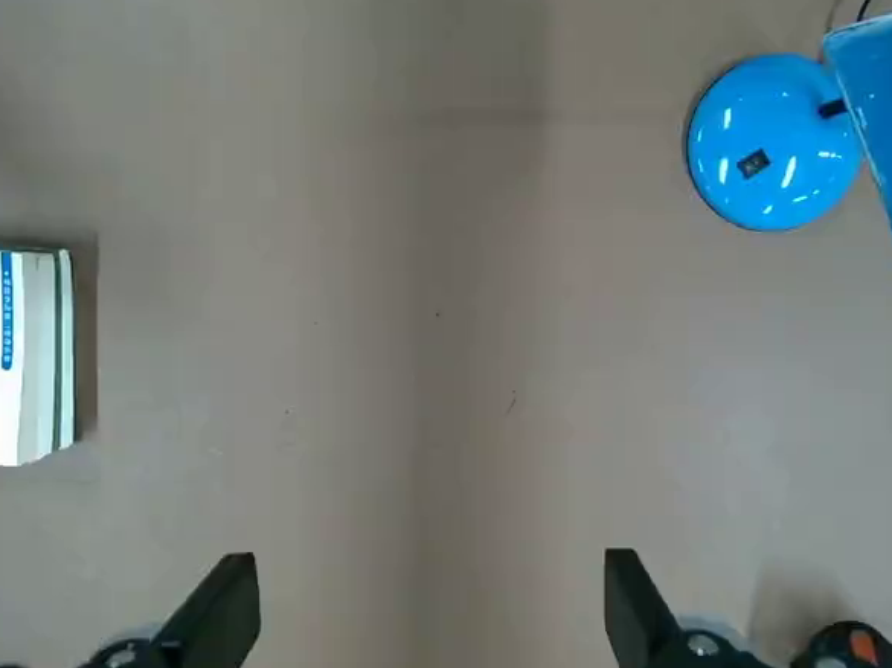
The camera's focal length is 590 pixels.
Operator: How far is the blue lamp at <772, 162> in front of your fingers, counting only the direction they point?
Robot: Around 33.0 cm to go.
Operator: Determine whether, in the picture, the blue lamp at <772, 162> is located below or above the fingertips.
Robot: In the picture, the blue lamp at <772, 162> is above the fingertips.
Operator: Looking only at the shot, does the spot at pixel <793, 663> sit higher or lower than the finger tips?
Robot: The spot at pixel <793, 663> is lower in the shot.
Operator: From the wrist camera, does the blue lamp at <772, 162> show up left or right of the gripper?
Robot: I'm going with right.
